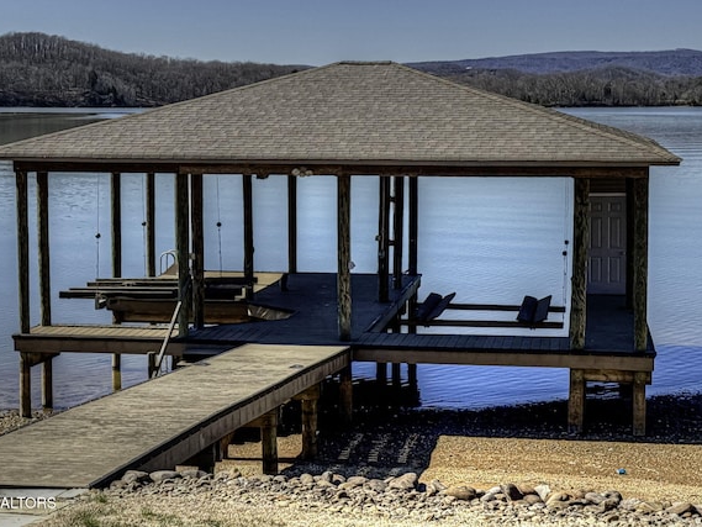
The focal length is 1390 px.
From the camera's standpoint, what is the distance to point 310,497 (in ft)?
34.7

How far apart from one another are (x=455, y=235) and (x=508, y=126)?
28.1 meters

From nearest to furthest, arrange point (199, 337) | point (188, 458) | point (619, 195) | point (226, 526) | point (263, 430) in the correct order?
1. point (226, 526)
2. point (188, 458)
3. point (263, 430)
4. point (199, 337)
5. point (619, 195)

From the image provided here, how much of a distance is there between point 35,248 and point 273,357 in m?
22.8

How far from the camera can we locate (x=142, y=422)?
488 inches

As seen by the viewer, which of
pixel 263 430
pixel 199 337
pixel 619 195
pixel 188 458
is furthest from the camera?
pixel 619 195

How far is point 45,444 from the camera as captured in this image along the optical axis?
11.5 metres

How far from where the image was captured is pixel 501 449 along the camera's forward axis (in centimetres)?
1599

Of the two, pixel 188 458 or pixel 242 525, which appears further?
pixel 188 458

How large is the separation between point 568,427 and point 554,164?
324 cm

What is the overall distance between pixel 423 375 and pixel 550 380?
2.05m

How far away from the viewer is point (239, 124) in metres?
17.9

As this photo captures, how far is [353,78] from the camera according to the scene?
19.4 m

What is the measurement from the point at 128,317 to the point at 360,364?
4469 mm

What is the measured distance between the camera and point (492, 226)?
48.1 meters

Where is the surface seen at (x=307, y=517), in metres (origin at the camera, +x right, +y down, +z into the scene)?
(-0.31, 1.81, 9.89)

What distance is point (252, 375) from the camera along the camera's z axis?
14796 millimetres

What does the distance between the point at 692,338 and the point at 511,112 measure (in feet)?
32.7

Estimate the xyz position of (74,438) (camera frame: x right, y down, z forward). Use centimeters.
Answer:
(-235, 149, 1176)

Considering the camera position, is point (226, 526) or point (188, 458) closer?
point (226, 526)

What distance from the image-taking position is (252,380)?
571 inches

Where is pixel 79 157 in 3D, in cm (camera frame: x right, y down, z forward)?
(-336, -131, 1716)

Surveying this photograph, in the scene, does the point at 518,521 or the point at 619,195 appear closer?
the point at 518,521
